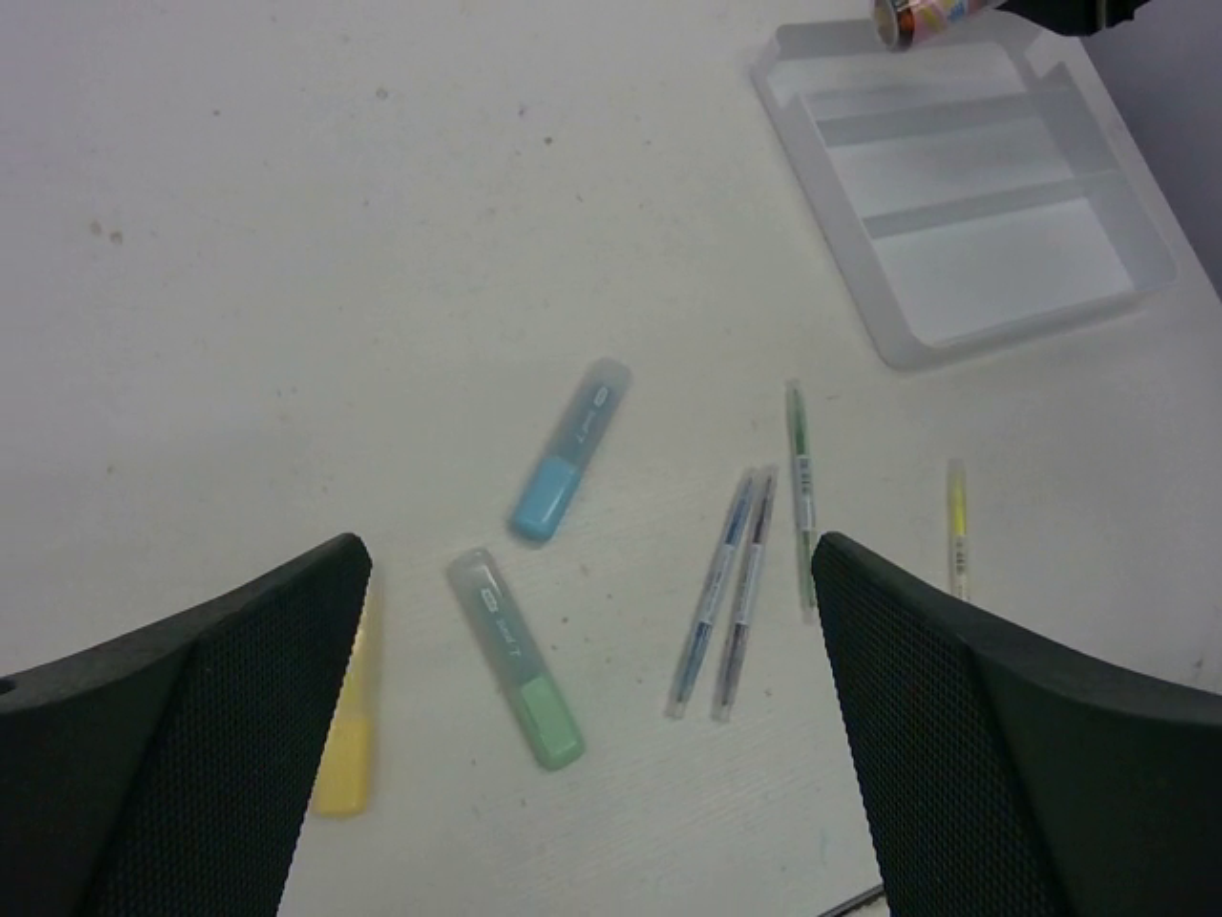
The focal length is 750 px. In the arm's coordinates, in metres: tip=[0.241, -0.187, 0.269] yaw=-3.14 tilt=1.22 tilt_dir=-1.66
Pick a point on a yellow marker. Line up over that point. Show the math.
Yellow marker: at (340, 788)
Spot straight below the gripper: (481, 687)
Gap right in the picture ≈ -0.062 m
Gap up in the picture ≈ -0.047 m
Picture right, in the arm's axes = (cos(yaw), sin(yaw)) = (cos(-3.14), sin(-3.14)) = (-1.000, -0.002)
Picture up, in the arm's axes = (-sin(yaw), cos(yaw)) = (0.002, -1.000)
Move = gap right × picture right + gap up × picture up = -0.062 × (-1.000, -0.002) + (-0.047) × (0.002, -1.000) = (0.062, 0.047) m
Target = tip + move = (0.241, -0.187) + (0.062, 0.047) = (0.303, -0.140) m
Distance to move = √(0.062² + 0.047²) = 0.078 m
Lined up to begin with (within 0.02 m)? 0.078 ≥ 0.02, so no
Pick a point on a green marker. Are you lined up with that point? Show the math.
Green marker: at (537, 702)
Spot straight below the gripper: (481, 687)
Gap right in the picture ≈ 0.027 m
Gap up in the picture ≈ -0.007 m
Picture right, in the arm's axes = (cos(yaw), sin(yaw)) = (cos(-3.14), sin(-3.14)) = (-1.000, -0.002)
Picture up, in the arm's axes = (-sin(yaw), cos(yaw)) = (0.002, -1.000)
Move = gap right × picture right + gap up × picture up = 0.027 × (-1.000, -0.002) + (-0.007) × (0.002, -1.000) = (-0.027, 0.007) m
Target = tip + move = (0.241, -0.187) + (-0.027, 0.007) = (0.214, -0.180) m
Distance to move = √((-0.027)² + 0.007²) = 0.028 m
Lined up (within 0.02 m)? 0.028 ≥ 0.02, so no
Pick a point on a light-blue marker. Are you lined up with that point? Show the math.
Light-blue marker: at (575, 440)
Spot straight below the gripper: (481, 687)
Gap right in the picture ≈ 0.041 m
Gap up in the picture ≈ 0.133 m
Picture right, in the arm's axes = (cos(yaw), sin(yaw)) = (cos(-3.14), sin(-3.14)) = (-1.000, -0.002)
Picture up, in the arm's axes = (-sin(yaw), cos(yaw)) = (0.002, -1.000)
Move = gap right × picture right + gap up × picture up = 0.041 × (-1.000, -0.002) + 0.133 × (0.002, -1.000) = (-0.041, -0.133) m
Target = tip + move = (0.241, -0.187) + (-0.041, -0.133) = (0.200, -0.320) m
Distance to move = √((-0.041)² + (-0.133)²) = 0.139 m
Lined up (within 0.02 m)? 0.139 ≥ 0.02, so no
